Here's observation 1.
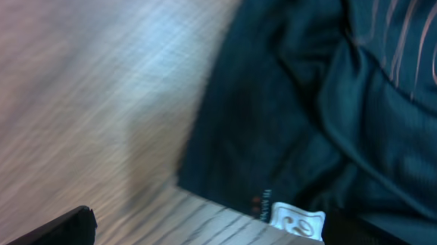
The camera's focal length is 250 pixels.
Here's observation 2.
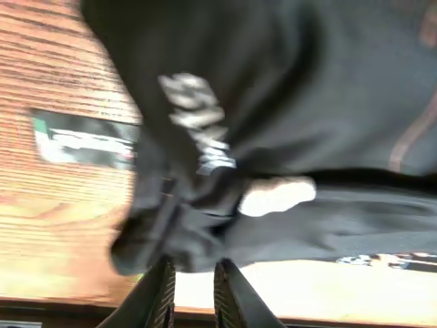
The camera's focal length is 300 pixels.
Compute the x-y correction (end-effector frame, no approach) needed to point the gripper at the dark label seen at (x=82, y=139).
5.1 cm to the left, then 2.3 cm up

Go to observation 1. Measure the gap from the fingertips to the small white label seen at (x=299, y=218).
8.9 cm

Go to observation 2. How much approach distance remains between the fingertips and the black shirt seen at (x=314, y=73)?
3.7 cm

